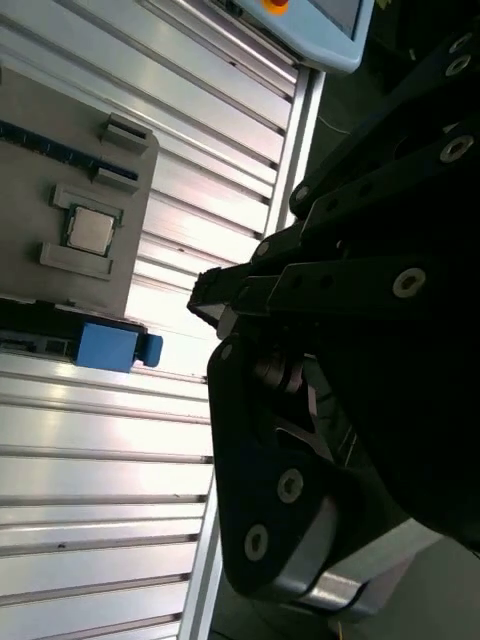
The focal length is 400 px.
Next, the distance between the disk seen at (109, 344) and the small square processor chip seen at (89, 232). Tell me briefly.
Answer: Estimated: 6.4 in.
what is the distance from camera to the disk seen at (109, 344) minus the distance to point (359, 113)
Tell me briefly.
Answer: That's about -55.6 in.
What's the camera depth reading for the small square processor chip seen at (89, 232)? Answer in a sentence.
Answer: The small square processor chip seen at (89, 232) sits about 12.5 in away.
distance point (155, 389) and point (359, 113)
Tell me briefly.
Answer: Around 64.3 in, point to point.
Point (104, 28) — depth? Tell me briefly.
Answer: It's roughly 13.1 in from the lens.
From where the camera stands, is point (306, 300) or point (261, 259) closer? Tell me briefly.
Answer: Point (306, 300) sits closer.
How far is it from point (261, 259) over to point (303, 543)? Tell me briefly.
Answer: I'd say 3.3 in.
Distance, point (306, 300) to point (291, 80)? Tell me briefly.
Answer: Close to 17.4 in.
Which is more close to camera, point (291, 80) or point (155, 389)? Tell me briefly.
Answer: Point (155, 389) sits closer.
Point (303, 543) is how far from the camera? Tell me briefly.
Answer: Point (303, 543) sits about 2.6 in away.
